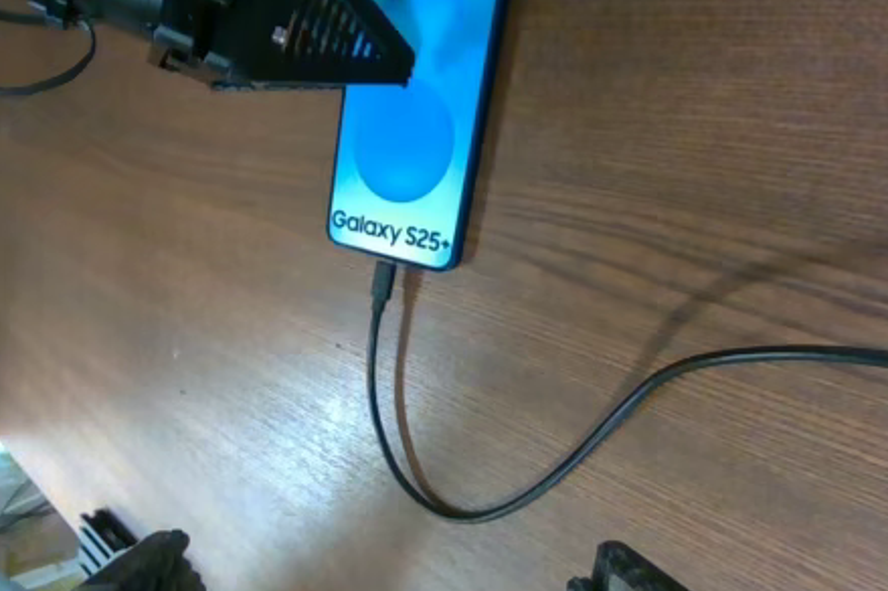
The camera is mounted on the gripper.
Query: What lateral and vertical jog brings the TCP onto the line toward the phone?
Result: Adjust 0.2in right and 0.9in up.
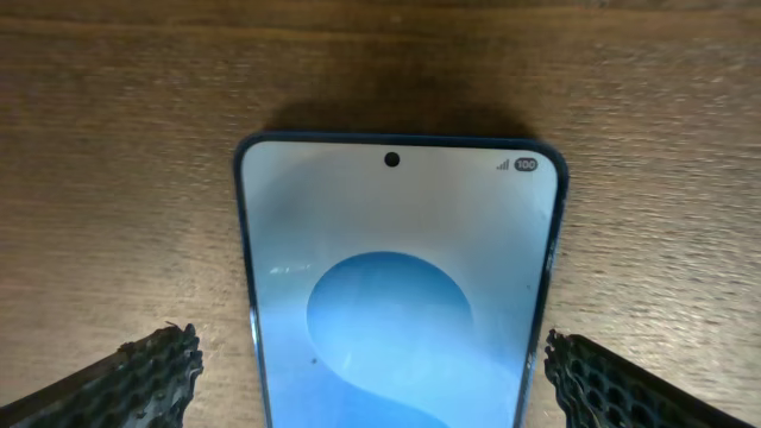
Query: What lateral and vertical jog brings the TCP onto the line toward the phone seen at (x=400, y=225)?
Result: Adjust 0.2in right and 1.2in up.
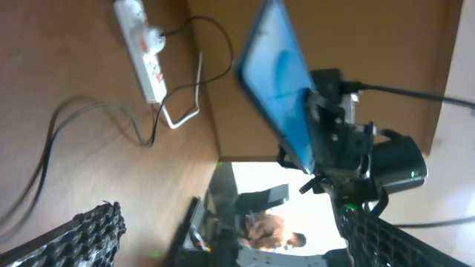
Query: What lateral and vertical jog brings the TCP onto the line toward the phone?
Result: Adjust 1.1in right and 1.2in up.
